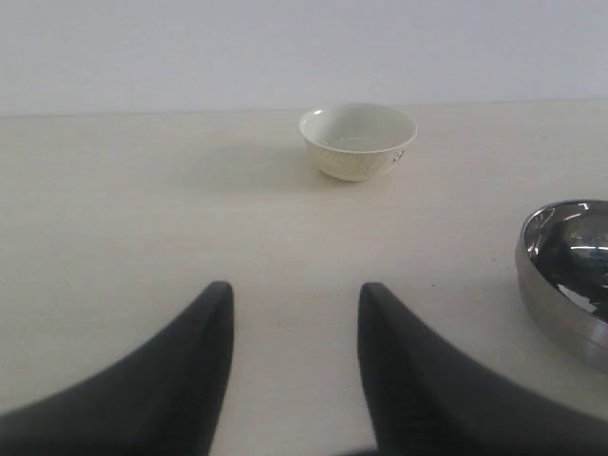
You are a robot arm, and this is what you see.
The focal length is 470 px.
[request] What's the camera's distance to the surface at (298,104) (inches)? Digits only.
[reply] 26.7
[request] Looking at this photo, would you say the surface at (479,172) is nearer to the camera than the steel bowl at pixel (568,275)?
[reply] no
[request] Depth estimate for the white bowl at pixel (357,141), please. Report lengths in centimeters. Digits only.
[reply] 56.5
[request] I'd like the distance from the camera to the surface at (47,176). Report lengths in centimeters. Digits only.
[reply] 53.1
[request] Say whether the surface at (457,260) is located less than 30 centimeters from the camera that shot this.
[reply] no
